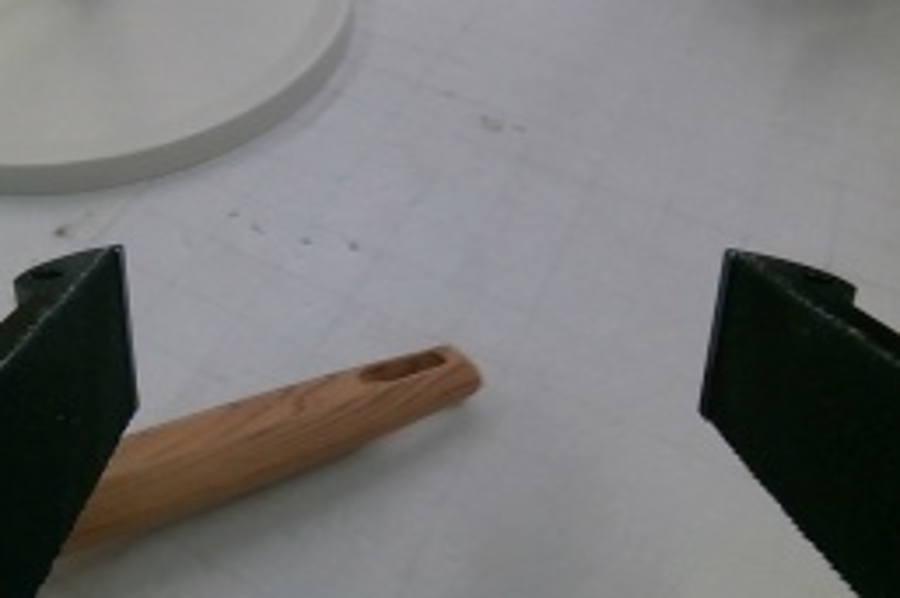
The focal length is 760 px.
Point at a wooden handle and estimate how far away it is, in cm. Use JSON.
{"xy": [225, 452], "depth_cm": 16.2}
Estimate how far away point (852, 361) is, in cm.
7.7
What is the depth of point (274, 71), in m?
0.27
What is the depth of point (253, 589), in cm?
16.4
